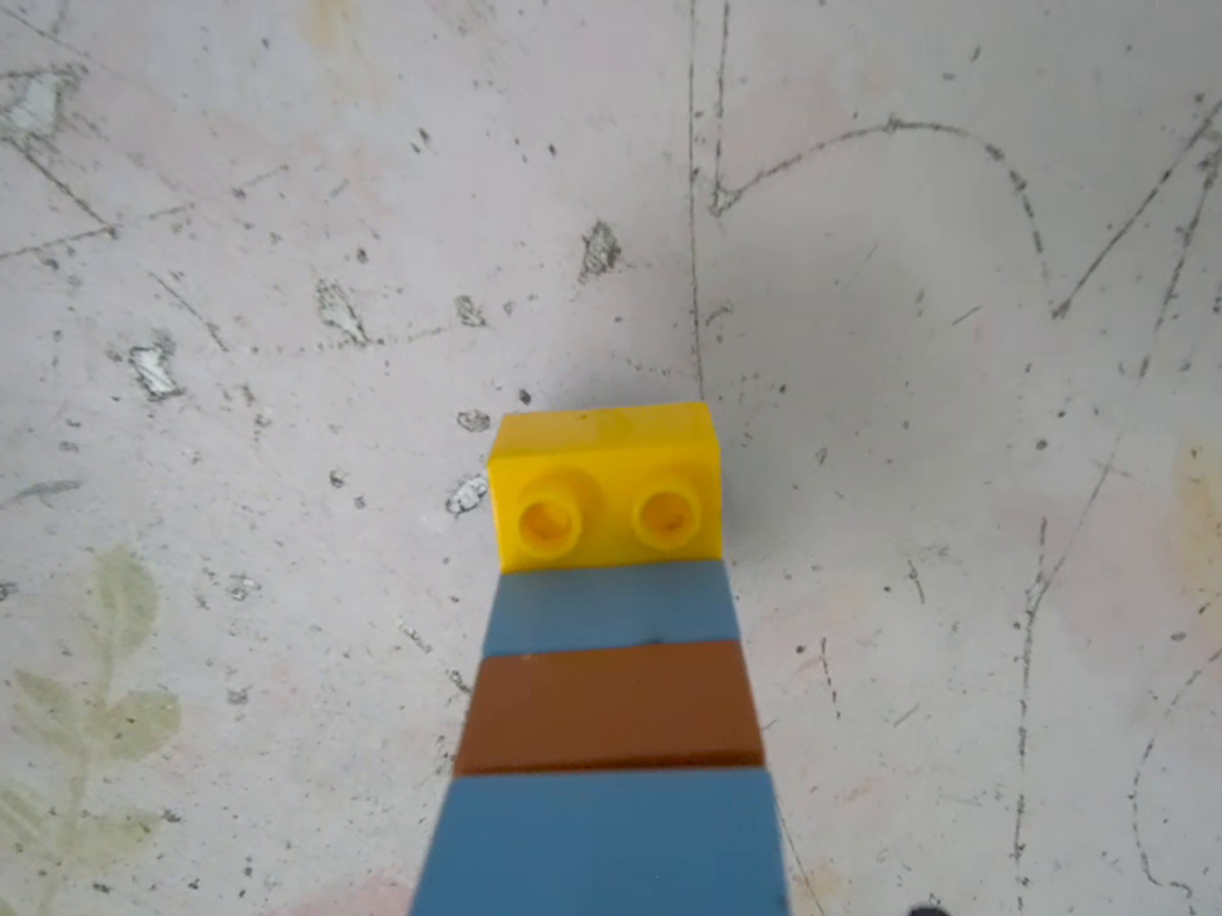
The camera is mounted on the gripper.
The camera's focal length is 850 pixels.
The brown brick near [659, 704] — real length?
About 3.1 centimeters
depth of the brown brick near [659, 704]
About 9.2 centimeters
